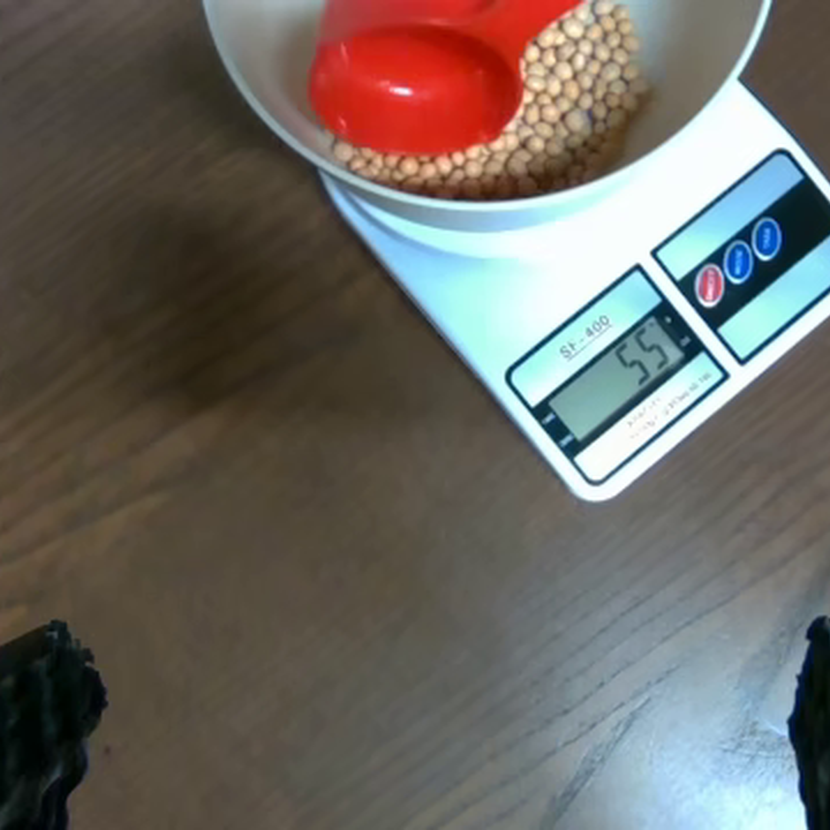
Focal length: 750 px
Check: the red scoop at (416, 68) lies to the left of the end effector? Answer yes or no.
yes
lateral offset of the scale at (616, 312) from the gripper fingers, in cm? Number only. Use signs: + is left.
-6.3
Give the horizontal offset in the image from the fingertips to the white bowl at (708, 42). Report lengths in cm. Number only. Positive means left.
-8.2
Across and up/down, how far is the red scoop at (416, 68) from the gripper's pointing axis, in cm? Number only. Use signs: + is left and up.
[1.1, 6.7]
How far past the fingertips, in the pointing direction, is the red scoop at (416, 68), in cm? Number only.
18.4
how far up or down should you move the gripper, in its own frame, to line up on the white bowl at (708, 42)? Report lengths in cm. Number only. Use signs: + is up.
7.4
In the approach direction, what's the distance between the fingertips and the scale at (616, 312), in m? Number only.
0.203
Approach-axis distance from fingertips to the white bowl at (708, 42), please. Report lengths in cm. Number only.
19.2
